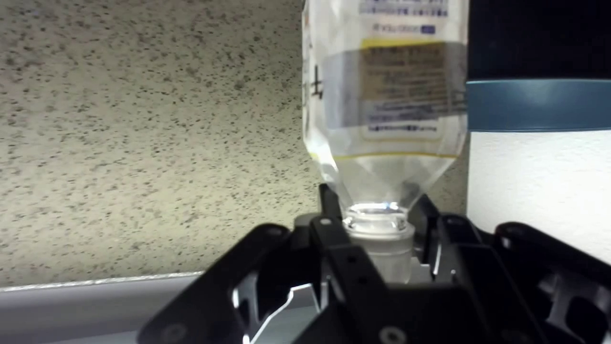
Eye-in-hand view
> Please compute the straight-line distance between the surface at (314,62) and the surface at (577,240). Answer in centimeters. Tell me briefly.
distance from the surface at (314,62) to the surface at (577,240) is roughly 42.1 cm
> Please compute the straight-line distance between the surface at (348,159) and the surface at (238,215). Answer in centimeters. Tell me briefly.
distance from the surface at (348,159) to the surface at (238,215) is roughly 26.8 cm
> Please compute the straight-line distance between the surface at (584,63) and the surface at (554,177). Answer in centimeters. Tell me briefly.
distance from the surface at (584,63) to the surface at (554,177) is roughly 28.6 cm
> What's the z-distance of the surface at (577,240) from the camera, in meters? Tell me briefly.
In this image, the depth of the surface at (577,240) is roughly 0.402 m.
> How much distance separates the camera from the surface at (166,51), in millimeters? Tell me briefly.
From the viewpoint of this photo, the surface at (166,51) is 346 mm away.
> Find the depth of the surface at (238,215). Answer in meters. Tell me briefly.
Seen from the camera, the surface at (238,215) lies at a depth of 0.383 m.
